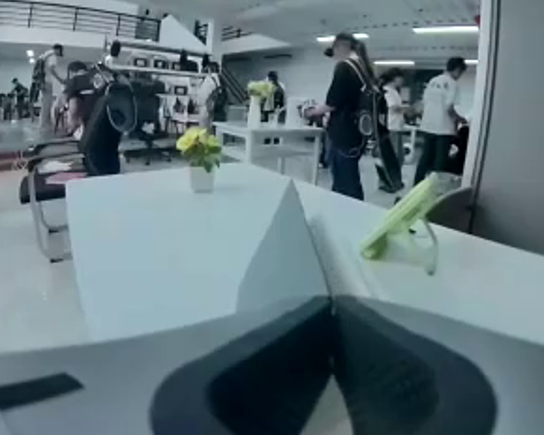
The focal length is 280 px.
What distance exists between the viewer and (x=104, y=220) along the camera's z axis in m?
0.562

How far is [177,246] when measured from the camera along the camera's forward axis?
0.489 metres

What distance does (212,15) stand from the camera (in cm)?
427.8

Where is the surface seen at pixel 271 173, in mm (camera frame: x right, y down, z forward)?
(-5, -149, 971)

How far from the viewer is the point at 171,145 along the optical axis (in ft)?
14.888

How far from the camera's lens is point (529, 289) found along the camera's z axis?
33.6 centimetres

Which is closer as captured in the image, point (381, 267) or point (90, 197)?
point (381, 267)

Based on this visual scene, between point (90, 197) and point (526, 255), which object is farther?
point (90, 197)

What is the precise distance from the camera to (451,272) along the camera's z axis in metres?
0.407

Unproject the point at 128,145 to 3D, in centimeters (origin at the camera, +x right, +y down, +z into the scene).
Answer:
(-223.6, -102.1, 420.9)

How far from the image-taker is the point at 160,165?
159.91 inches

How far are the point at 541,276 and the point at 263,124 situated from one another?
2.212 metres

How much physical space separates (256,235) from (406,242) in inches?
11.18

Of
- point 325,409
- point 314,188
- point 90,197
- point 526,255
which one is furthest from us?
point 314,188

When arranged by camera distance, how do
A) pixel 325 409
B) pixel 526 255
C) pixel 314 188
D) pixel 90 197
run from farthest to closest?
pixel 314 188 > pixel 90 197 > pixel 526 255 > pixel 325 409

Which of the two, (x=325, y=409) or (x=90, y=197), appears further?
(x=90, y=197)

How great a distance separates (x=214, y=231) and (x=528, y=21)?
3.582ft

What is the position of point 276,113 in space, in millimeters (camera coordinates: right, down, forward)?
(21, -892, 2359)

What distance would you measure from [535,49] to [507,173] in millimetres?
426

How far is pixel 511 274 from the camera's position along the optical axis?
14.98 inches

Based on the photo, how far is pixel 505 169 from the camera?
0.724 meters

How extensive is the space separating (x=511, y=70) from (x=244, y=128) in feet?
5.893

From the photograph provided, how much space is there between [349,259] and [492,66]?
32.23 inches
